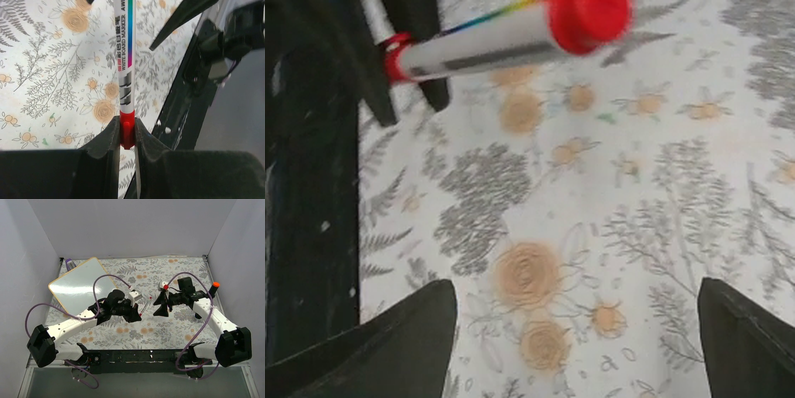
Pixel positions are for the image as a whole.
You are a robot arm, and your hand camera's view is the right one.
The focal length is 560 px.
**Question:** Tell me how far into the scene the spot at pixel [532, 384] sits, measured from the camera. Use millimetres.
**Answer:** 305 millimetres.

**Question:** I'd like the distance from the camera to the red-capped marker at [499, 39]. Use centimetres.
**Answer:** 9.3 centimetres.

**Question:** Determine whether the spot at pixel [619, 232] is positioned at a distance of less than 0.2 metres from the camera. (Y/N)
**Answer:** N.

